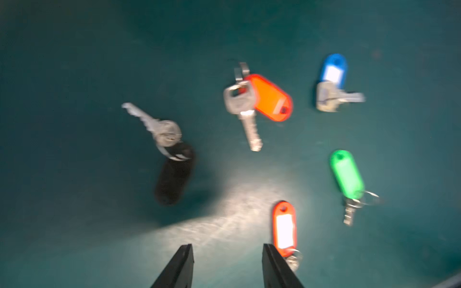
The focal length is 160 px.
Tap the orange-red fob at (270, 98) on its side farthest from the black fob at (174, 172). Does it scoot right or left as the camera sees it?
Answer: left
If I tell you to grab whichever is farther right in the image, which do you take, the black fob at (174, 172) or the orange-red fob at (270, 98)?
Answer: the orange-red fob
